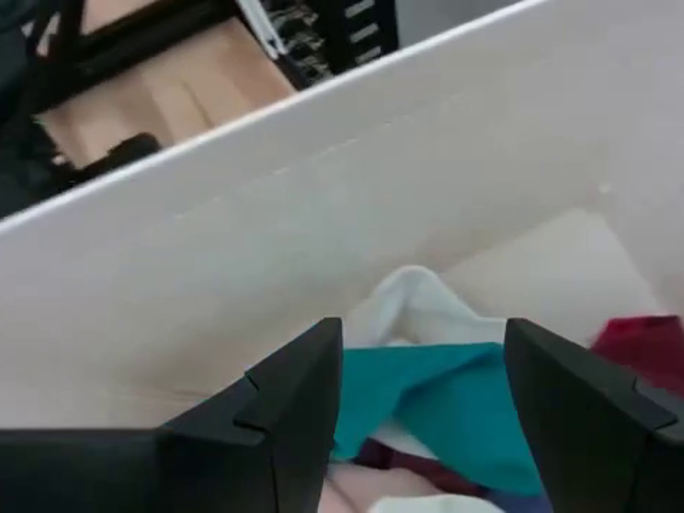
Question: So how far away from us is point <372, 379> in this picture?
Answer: Estimated at 22.4 cm.

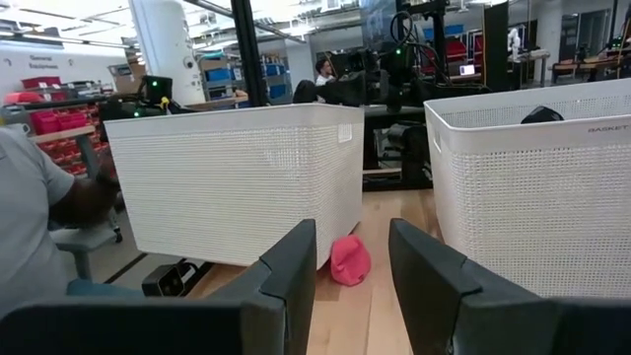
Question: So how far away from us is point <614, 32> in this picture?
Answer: Estimated at 422.4 cm.

